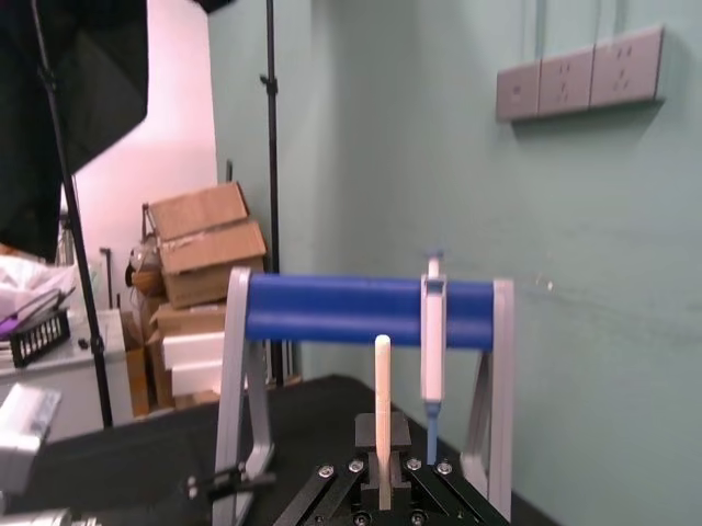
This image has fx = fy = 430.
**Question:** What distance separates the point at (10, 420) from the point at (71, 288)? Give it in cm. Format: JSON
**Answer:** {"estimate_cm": 107}

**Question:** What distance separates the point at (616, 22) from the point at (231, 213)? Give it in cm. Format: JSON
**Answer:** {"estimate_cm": 142}

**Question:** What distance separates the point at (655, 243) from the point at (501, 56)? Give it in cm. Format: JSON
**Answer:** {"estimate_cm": 43}

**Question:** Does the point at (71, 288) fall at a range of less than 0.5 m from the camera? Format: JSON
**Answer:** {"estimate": false}

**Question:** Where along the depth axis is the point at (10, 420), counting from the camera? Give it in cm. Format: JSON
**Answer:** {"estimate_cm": 22}

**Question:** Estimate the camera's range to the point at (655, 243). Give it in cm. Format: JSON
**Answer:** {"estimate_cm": 61}

